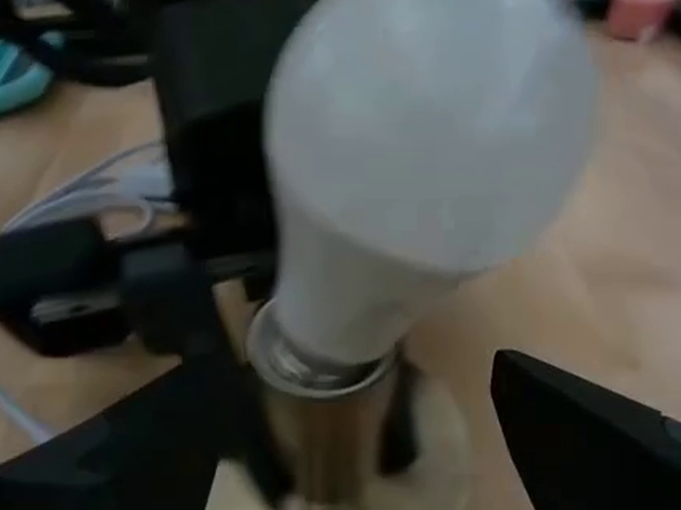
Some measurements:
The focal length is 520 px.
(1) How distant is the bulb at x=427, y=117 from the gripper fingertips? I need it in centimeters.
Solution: 5.9 centimeters.
